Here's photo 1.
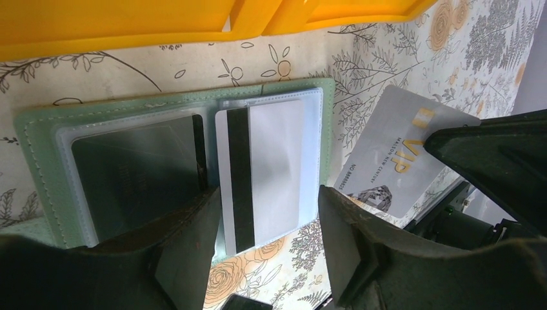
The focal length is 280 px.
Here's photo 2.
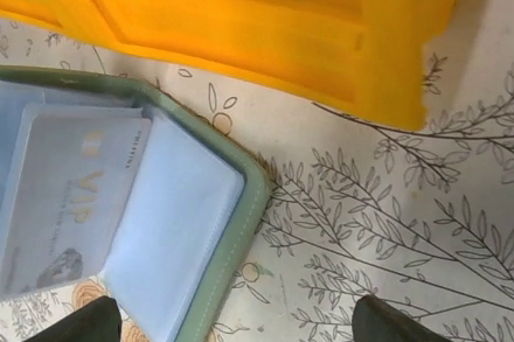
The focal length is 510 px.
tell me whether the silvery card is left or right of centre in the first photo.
right
